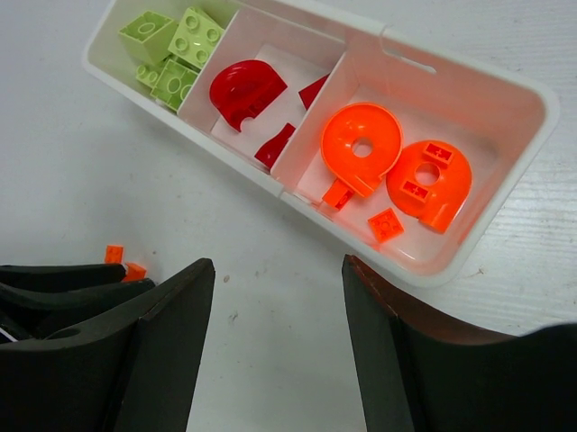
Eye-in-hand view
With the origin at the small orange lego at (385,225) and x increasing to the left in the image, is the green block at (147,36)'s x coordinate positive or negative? Positive
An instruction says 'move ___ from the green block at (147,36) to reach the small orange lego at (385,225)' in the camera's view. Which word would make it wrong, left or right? Left
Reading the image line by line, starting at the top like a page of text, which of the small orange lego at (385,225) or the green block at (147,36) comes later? The small orange lego
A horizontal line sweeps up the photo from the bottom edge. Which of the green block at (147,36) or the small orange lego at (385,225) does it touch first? The small orange lego
